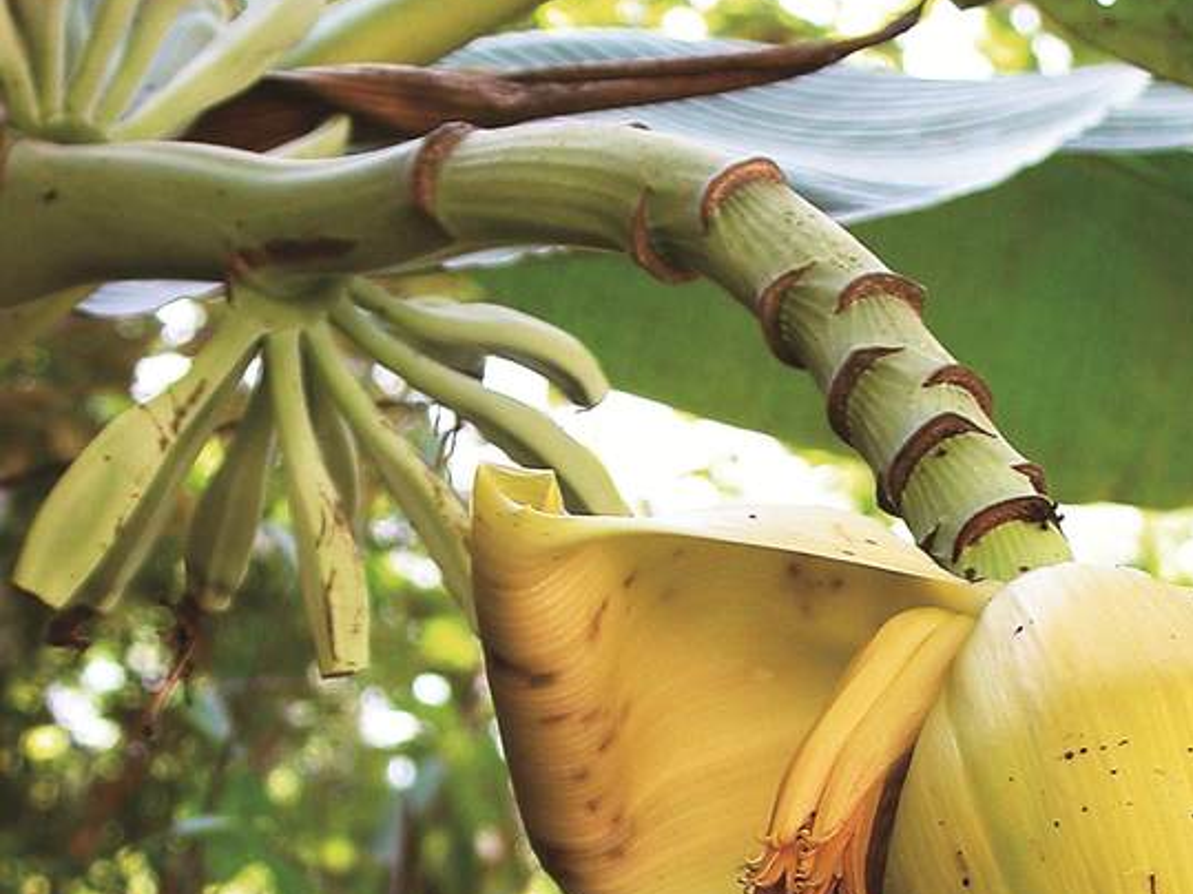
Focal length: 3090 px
Along the camera's viewing axis, the green banana cluster @ column 302, row 452 is 0.580 meters out.
